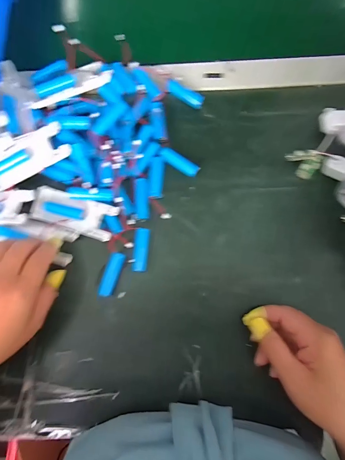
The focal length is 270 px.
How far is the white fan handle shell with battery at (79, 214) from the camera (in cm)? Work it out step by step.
Edges: (35, 190), (118, 215)
Real span: about 10.0 cm
Span in the image = sqrt((118 - 35)^2 + (215 - 190)^2) = 87 px
Distance = focal length * real span / span in the image = 270 * 10.0 / 87 = 31.0 cm
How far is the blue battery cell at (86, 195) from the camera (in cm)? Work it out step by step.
Edges: (66, 191), (113, 195)
Real span: about 5.5 cm
Span in the image = sqrt((113 - 66)^2 + (195 - 191)^2) = 47 px
Distance = focal length * real span / span in the image = 270 * 5.5 / 47 = 31.6 cm
